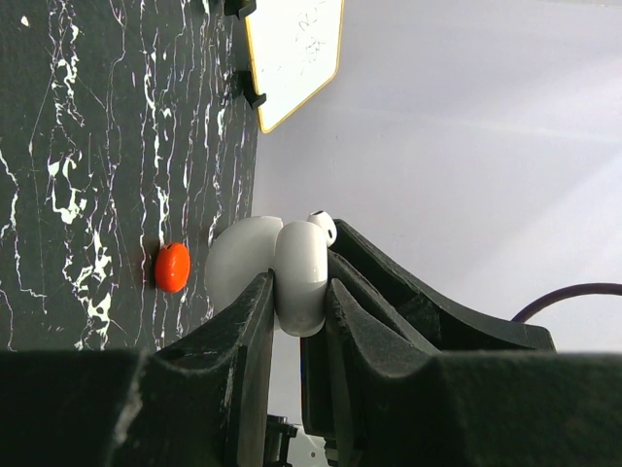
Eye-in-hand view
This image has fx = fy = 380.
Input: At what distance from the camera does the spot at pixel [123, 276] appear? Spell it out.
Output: thirty-one centimetres
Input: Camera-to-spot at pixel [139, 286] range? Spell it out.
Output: thirty-three centimetres
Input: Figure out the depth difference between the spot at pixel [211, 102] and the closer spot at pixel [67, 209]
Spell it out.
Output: twenty-three centimetres
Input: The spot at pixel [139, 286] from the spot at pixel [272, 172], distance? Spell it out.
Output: forty-nine centimetres
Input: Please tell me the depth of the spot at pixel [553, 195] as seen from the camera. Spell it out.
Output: seventy-three centimetres
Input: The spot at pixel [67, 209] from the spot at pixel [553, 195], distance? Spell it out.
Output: eighty-one centimetres
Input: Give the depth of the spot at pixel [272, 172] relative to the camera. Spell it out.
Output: seventy-eight centimetres
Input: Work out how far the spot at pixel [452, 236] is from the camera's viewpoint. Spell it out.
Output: seventy-six centimetres
